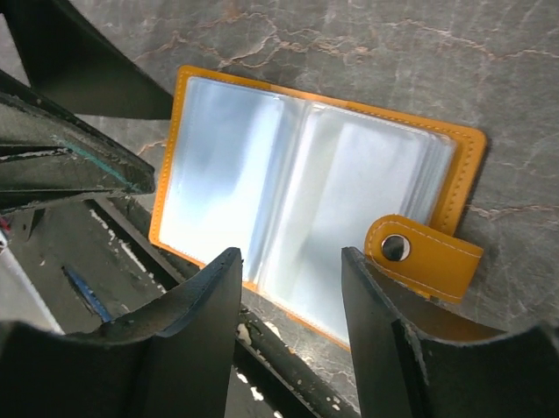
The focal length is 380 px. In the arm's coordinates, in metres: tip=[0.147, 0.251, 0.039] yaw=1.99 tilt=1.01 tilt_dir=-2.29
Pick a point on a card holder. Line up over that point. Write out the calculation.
Card holder: at (292, 164)
Spot straight below the gripper: (319, 250)
Error right in the image ≈ -0.013 m
Error up in the image ≈ 0.039 m
Image right, in the arm's axes = (cos(yaw), sin(yaw)) = (cos(1.99), sin(1.99)) = (-0.407, 0.913)
Image up, in the arm's axes = (-sin(yaw), cos(yaw)) = (-0.913, -0.407)
Move = error right × image right + error up × image up = -0.013 × (-0.407, 0.913) + 0.039 × (-0.913, -0.407) = (-0.030, -0.028) m
New position = tip + move = (0.147, 0.251) + (-0.030, -0.028) = (0.117, 0.223) m
Distance to move = √((-0.030)² + (-0.028)²) = 0.041 m
Lined up to begin with (within 0.02 m)? 0.041 ≥ 0.02, so no
